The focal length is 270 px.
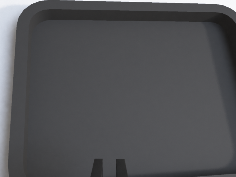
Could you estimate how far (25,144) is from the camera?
0.138 meters

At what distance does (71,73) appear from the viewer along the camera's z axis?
16.2cm

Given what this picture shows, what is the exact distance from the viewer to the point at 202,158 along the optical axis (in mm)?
154

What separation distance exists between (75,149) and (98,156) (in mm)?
14

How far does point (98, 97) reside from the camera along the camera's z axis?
0.159 metres

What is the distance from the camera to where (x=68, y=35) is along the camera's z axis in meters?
0.171

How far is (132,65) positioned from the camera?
0.558ft

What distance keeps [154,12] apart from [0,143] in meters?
0.123

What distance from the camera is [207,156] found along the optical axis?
0.155 metres

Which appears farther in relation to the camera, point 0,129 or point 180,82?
point 180,82

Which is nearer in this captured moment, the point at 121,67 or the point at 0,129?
the point at 0,129

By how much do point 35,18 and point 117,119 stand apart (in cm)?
8.0

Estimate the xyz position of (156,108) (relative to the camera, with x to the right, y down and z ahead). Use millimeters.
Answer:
(23, 12, 162)

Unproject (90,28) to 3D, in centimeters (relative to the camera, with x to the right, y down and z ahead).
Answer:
(-1.8, -4.0, 17.6)

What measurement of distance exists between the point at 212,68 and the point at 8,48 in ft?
0.434

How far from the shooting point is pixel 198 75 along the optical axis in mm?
174
